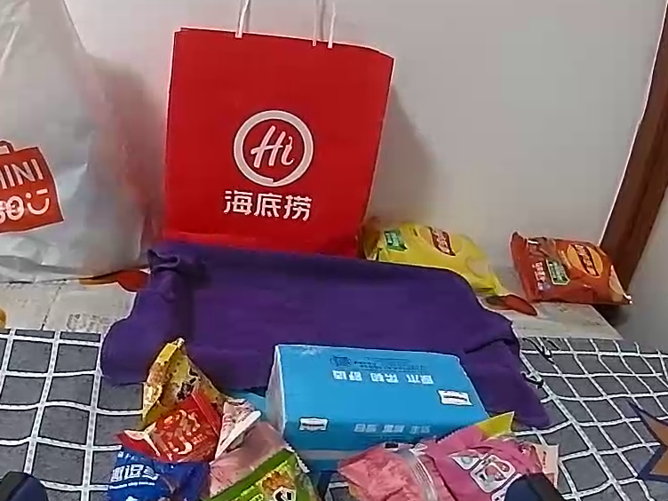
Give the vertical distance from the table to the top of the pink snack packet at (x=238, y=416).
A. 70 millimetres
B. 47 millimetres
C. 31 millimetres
A.

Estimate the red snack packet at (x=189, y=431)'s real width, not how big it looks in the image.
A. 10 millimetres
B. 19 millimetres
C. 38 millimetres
C.

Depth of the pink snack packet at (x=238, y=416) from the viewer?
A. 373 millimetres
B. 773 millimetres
A.

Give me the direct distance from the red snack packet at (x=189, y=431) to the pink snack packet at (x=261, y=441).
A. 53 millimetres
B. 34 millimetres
A.

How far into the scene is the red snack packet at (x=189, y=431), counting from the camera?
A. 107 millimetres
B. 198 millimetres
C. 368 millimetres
C.

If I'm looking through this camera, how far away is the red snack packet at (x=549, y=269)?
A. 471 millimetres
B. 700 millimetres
B.

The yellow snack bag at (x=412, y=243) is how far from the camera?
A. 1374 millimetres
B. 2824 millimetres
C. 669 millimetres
C.

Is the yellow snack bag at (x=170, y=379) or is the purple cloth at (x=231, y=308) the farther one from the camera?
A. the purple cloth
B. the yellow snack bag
A.

